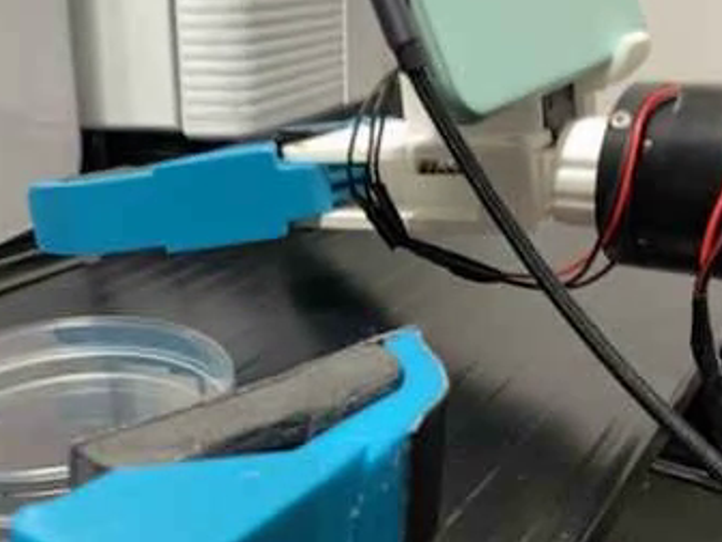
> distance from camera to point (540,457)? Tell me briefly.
Maybe 26.3 centimeters.
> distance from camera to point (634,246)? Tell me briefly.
Maybe 28.0 centimeters.
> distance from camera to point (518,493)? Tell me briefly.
Maybe 24.4 centimeters.
